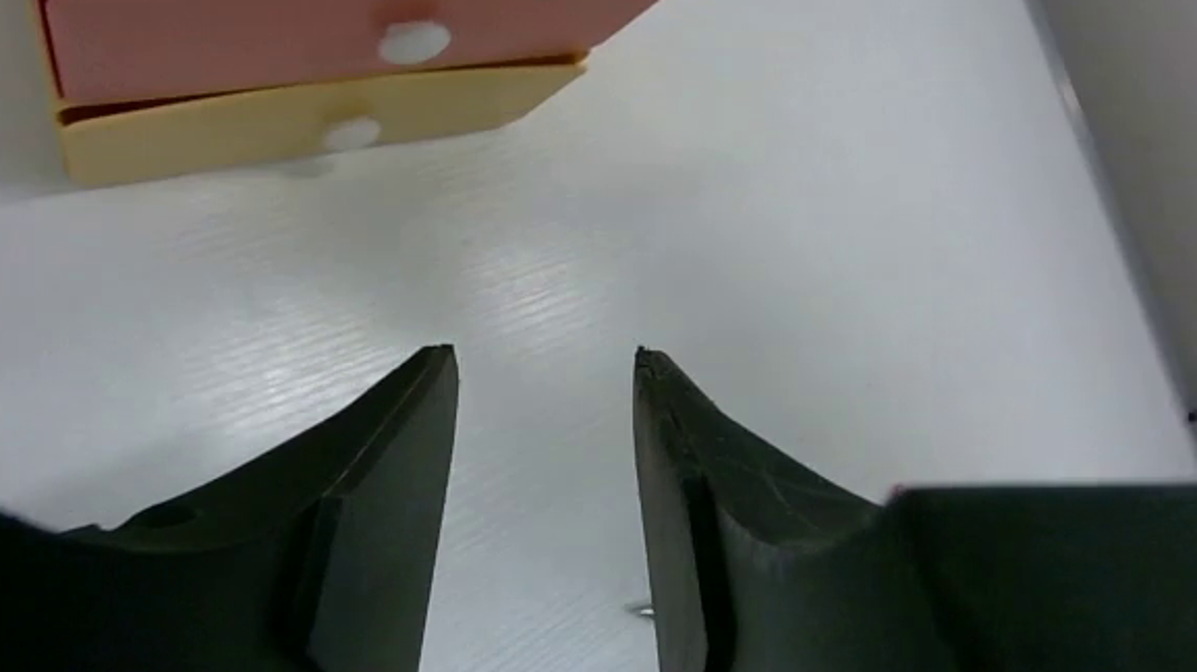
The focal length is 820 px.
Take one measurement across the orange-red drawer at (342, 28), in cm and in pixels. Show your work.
Actual span ≈ 18.0 cm
Edge pixels: (50, 46), (642, 10)
Span in the image = √((642 - 50)² + (46 - 10)²) = 593 px
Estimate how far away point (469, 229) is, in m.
0.361
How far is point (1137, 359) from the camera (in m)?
0.612
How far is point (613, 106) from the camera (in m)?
0.412
